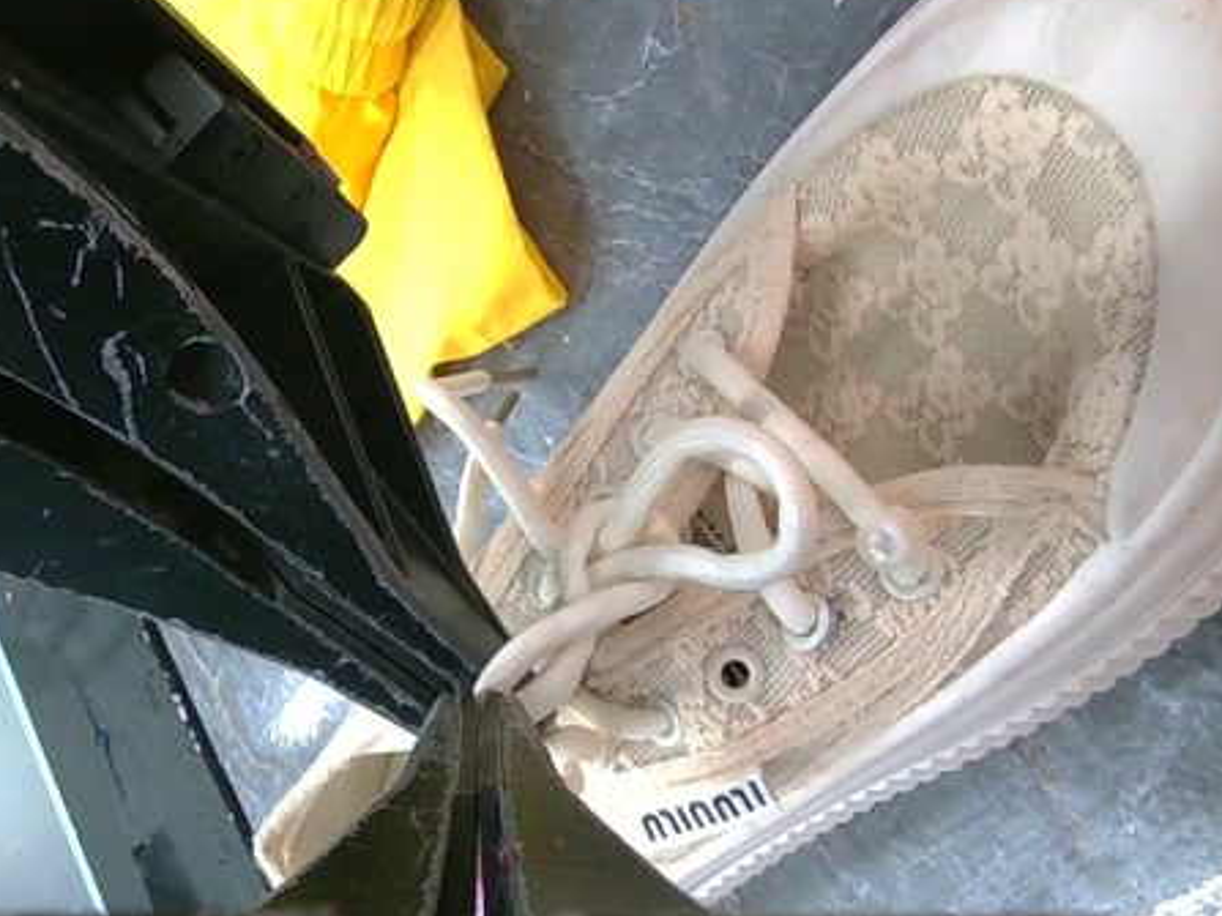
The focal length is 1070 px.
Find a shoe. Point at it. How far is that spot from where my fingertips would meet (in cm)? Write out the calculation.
Where the fingertips would meet: pixel (484, 724), depth ≈ 14.9 cm
Shoe: pixel (1004, 378), depth ≈ 16.4 cm
Forward = object depth − fingertip depth = 16.4 − 14.9 = 1.5 cm
Right of the fingertips ≈ 8.0 cm
Down from the fingertips ≈ -5.1 cm
Total distance = √(forward² + right² + down²) = √(1.5² + 8.0² + (-5.1)²) = 9.6 cm
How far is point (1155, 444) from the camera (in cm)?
13.9
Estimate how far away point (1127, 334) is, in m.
0.138
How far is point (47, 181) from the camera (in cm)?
9.2
